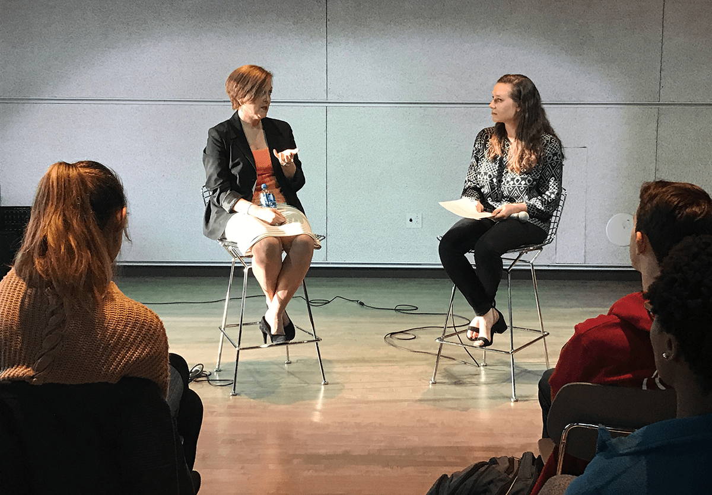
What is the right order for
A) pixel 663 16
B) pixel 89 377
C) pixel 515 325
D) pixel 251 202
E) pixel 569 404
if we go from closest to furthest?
pixel 89 377 < pixel 569 404 < pixel 251 202 < pixel 515 325 < pixel 663 16

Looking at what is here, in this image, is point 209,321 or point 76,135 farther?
point 76,135

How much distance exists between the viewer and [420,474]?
234 centimetres

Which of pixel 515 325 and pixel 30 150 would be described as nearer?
pixel 515 325

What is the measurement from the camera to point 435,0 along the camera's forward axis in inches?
220

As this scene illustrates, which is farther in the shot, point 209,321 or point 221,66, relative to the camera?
point 221,66

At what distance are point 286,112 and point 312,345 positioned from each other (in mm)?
2419

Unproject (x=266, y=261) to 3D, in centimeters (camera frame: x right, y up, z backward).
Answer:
(-41, -6, -320)

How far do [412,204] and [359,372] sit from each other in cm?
257

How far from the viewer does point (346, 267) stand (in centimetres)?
591

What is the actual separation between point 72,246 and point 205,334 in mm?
2916

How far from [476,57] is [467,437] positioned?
376cm

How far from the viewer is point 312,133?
225 inches

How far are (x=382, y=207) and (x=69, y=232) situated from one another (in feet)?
15.0

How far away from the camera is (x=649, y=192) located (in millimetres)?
1871

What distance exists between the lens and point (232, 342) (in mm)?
3242

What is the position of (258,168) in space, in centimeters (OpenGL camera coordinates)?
(-48, 39, -349)

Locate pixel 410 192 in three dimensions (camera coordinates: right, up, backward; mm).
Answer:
(443, 446, -5777)

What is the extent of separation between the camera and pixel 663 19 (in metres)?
5.53

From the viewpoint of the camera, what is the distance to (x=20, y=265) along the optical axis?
4.22 ft

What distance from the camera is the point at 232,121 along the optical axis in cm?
350

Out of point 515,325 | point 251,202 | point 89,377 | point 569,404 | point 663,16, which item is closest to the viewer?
point 89,377

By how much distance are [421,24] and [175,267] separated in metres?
2.83
